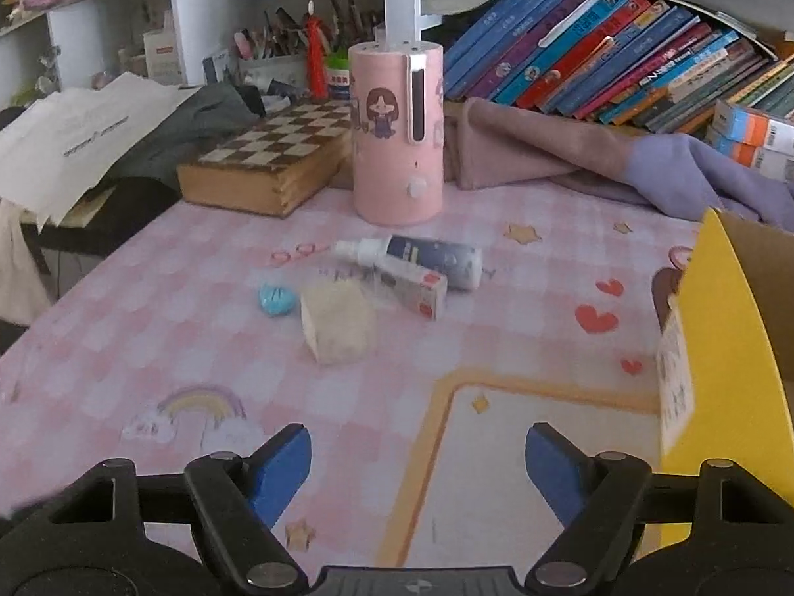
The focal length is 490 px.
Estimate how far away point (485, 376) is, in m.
0.307
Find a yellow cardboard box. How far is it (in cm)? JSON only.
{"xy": [791, 350], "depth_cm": 27.2}
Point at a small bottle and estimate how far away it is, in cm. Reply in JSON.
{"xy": [459, 262], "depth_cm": 35.6}
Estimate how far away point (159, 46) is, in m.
0.718
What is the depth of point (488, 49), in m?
0.583
